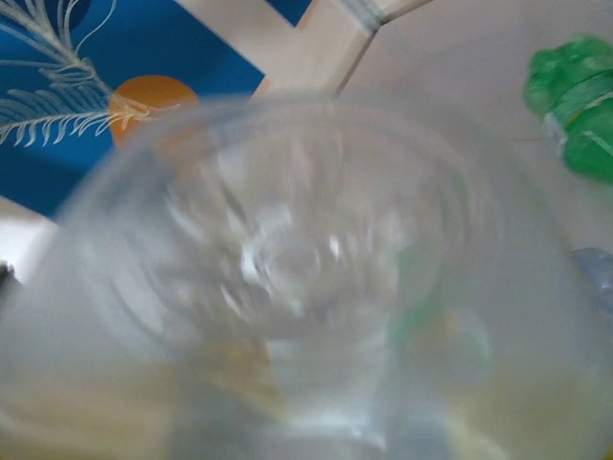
distance camera point (522, 61)
[a] 24 cm
[b] 38 cm
b
what is distance between point (278, 46) and point (522, 61)
[a] 78 cm
[b] 46 cm
b
Camera-wise, point (20, 102) or point (171, 66), which is closer?
[a] point (171, 66)
[b] point (20, 102)
b
What's the distance from my viewpoint to point (402, 42)?
[a] 62 cm
[b] 33 cm
a
What's the distance to point (170, 61) from the camera position?
[a] 89 cm
[b] 63 cm
b
What's the range from the camera to point (278, 46)?
[a] 70 cm
[b] 33 cm
a
